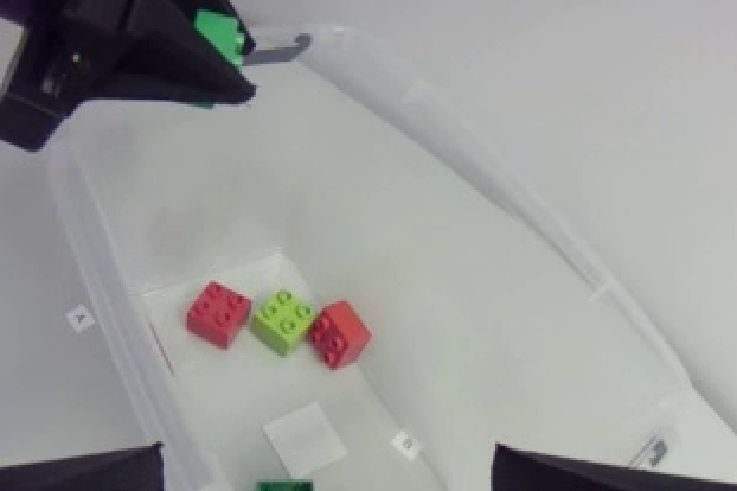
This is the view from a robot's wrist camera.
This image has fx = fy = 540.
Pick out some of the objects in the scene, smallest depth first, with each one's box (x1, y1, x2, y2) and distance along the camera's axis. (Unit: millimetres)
red toy block: [187, 282, 251, 349]; 336 mm
red toy block: [308, 301, 370, 370]; 340 mm
lime green toy block: [251, 289, 315, 356]; 346 mm

